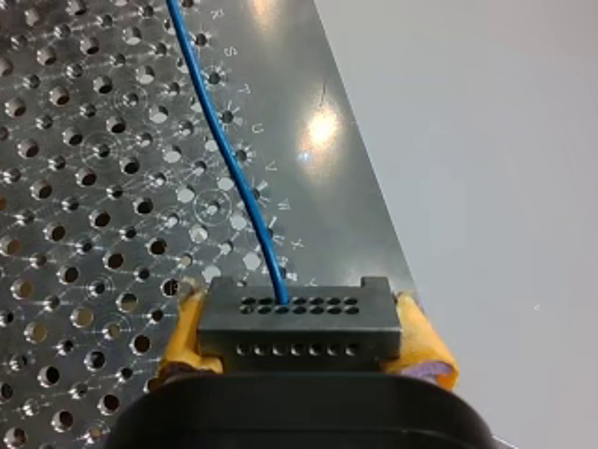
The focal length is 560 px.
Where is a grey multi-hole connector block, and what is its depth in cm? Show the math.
Location: (333, 332)
Edge pixels: (200, 324), (398, 324)
Apparent size = 398 − 200 = 198 px
Physical size ≈ 4.1 cm
Depth = focal length × physical size / apparent size = 560 × 4.1 / 198 = 11.6 cm
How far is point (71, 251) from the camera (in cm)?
25.3
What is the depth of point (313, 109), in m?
0.279
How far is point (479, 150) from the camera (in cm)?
30.8
